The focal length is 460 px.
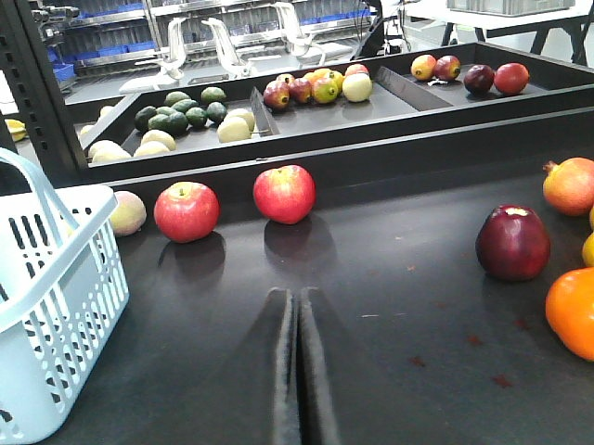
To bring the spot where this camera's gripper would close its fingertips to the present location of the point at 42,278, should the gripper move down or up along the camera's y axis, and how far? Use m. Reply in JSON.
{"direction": "down", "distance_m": 0.029}

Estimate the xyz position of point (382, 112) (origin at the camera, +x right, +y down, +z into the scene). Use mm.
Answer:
(241, -261, 1244)

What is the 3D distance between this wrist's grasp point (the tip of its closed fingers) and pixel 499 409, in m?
0.351

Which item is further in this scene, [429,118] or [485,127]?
[429,118]

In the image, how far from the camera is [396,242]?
0.650m

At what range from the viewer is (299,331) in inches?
4.42

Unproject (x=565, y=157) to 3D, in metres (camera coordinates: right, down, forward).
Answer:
(0.488, -0.093, 0.829)

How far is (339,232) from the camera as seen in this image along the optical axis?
0.701 meters

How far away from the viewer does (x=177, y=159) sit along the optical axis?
0.919m

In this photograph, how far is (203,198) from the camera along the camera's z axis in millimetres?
709

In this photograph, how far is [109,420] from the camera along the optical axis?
43.8 centimetres

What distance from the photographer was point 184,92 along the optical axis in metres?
1.568

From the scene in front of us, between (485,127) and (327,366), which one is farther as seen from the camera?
(485,127)

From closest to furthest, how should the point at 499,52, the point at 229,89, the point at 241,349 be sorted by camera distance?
the point at 241,349 → the point at 499,52 → the point at 229,89

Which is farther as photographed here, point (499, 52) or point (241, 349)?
point (499, 52)

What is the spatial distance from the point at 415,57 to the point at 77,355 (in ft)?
4.655

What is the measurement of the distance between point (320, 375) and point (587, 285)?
16.81 inches

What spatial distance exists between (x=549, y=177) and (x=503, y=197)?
88mm

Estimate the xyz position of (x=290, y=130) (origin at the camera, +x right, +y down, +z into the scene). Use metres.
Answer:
(-0.007, -0.206, 1.202)

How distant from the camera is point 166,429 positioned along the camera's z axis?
6.0 centimetres

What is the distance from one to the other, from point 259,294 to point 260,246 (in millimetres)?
122

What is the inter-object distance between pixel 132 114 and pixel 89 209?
0.895m

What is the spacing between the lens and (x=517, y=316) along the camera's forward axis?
48.6 centimetres

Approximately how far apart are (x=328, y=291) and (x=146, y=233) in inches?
14.39

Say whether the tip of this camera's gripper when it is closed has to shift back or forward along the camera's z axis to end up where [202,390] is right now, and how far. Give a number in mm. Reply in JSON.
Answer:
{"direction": "back", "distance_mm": 49}

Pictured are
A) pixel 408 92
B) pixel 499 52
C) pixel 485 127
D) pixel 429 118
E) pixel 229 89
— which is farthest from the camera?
pixel 229 89

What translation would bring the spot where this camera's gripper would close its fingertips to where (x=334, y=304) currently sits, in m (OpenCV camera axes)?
(0.048, 0.084, 0.425)
